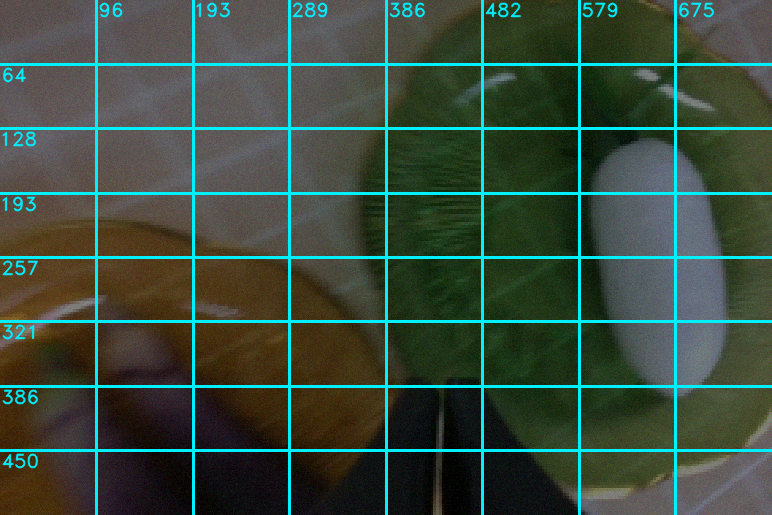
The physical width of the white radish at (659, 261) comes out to 5.9 cm.
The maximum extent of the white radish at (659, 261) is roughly 11.8 cm.
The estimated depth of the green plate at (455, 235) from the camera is 30.2 cm.
